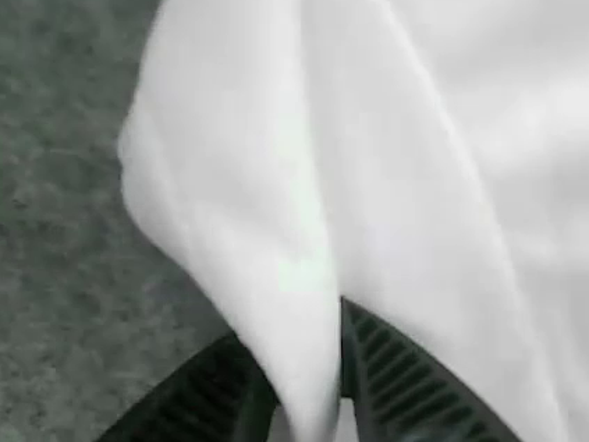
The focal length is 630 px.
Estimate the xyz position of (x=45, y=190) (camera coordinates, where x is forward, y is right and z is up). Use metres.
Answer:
(0.114, -0.043, 0.005)

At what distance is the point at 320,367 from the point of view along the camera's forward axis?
0.122 meters

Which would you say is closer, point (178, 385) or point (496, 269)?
point (178, 385)

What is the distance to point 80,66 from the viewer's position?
0.105 meters

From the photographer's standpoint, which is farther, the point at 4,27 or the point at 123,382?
the point at 123,382

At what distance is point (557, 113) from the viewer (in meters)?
0.117

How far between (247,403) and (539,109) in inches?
2.99

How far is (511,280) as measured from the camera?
128 millimetres

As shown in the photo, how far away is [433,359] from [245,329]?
0.035m

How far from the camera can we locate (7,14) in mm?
103

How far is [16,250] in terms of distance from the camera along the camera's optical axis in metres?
0.118

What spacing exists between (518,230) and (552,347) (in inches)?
1.08

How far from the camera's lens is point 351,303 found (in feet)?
0.414

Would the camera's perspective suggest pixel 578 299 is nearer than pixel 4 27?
No

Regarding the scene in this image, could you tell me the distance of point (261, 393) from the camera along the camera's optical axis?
0.368 ft

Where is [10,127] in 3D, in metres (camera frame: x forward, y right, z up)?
(0.109, -0.047, 0.015)

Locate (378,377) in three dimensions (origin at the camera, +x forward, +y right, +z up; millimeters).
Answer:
(105, 14, -26)

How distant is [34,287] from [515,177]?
0.094 metres

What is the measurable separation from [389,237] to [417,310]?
0.017 m

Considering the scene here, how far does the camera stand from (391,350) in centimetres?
11.2

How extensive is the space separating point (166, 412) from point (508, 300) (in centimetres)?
7.2
